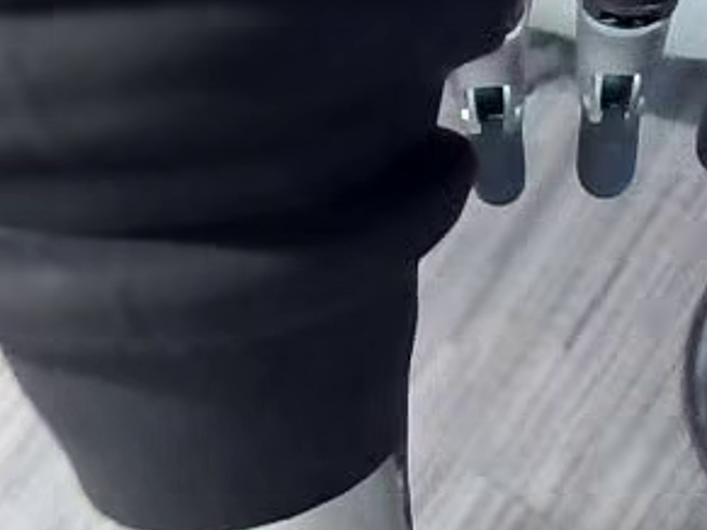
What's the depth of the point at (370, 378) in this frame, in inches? 2.4 in.
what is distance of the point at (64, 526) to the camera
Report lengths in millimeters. 928 mm.
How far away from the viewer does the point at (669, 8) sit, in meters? 0.131 m.
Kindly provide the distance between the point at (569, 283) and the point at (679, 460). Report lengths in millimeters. 197 mm.
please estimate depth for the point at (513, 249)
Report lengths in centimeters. 72.6 cm.
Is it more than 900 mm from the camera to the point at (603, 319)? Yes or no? No.
